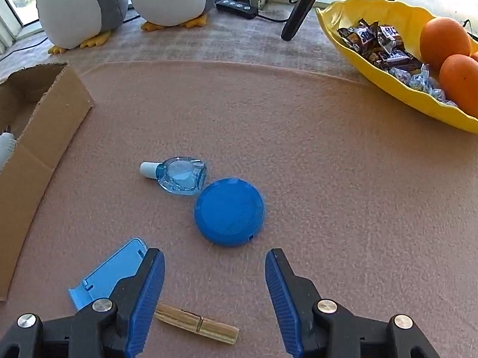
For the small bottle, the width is 3cm.
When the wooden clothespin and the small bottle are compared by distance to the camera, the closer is the wooden clothespin.
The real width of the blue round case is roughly 5cm.
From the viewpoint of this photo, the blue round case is 18cm away.
